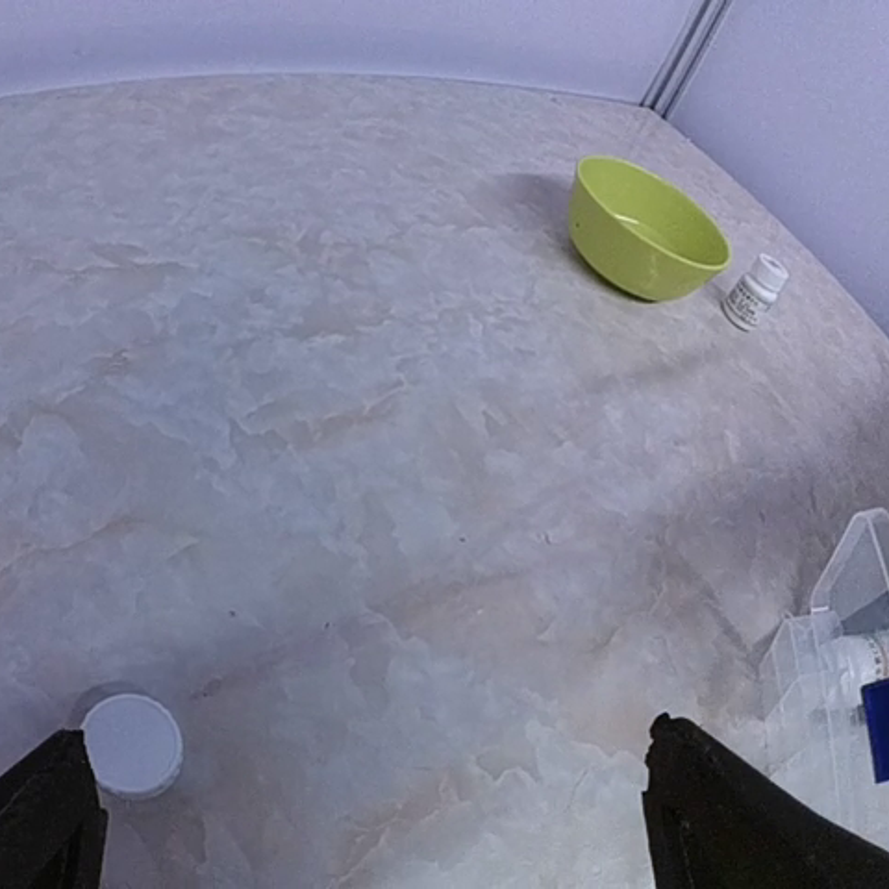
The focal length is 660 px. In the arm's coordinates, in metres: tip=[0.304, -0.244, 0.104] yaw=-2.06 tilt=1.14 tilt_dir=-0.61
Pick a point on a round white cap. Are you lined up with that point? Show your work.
Round white cap: at (132, 736)
Spot straight below the gripper: (285, 821)
Error right in the image ≈ -0.045 m
Error up in the image ≈ 0.019 m
Image right, in the arm's axes = (cos(yaw), sin(yaw)) = (cos(-2.06), sin(-2.06)) = (-0.470, -0.883)
Image up, in the arm's axes = (-sin(yaw), cos(yaw)) = (0.883, -0.470)
Move = error right × image right + error up × image up = -0.045 × (-0.470, -0.883) + 0.019 × (0.883, -0.470) = (0.038, 0.031) m
New position = tip + move = (0.304, -0.244) + (0.038, 0.031) = (0.342, -0.213) m
Distance to move = √(0.038² + 0.031²) = 0.049 m
Lined up (within 0.02 m)? 0.049 ≥ 0.02, so no
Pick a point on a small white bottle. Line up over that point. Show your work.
Small white bottle: at (754, 295)
Spot straight below the gripper: (285, 821)
Error right in the image ≈ 0.292 m
Error up in the image ≈ 0.295 m
Image right, in the arm's axes = (cos(yaw), sin(yaw)) = (cos(-2.06), sin(-2.06)) = (-0.470, -0.883)
Image up, in the arm's axes = (-sin(yaw), cos(yaw)) = (0.883, -0.470)
Move = error right × image right + error up × image up = 0.292 × (-0.470, -0.883) + 0.295 × (0.883, -0.470) = (0.123, -0.396) m
New position = tip + move = (0.304, -0.244) + (0.123, -0.396) = (0.427, -0.640) m
Distance to move = √(0.123² + (-0.396)²) = 0.415 m
Lined up already (within 0.02 m)? 0.415 ≥ 0.02, so no
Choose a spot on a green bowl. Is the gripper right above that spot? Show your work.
Green bowl: at (634, 250)
Spot straight below the gripper: (285, 821)
Error right in the image ≈ 0.171 m
Error up in the image ≈ 0.272 m
Image right, in the arm's axes = (cos(yaw), sin(yaw)) = (cos(-2.06), sin(-2.06)) = (-0.470, -0.883)
Image up, in the arm's axes = (-sin(yaw), cos(yaw)) = (0.883, -0.470)
Move = error right × image right + error up × image up = 0.171 × (-0.470, -0.883) + 0.272 × (0.883, -0.470) = (0.160, -0.279) m
New position = tip + move = (0.304, -0.244) + (0.160, -0.279) = (0.464, -0.523) m
Distance to move = √(0.160² + (-0.279)²) = 0.322 m
Lined up (within 0.02 m)? 0.322 ≥ 0.02, so no
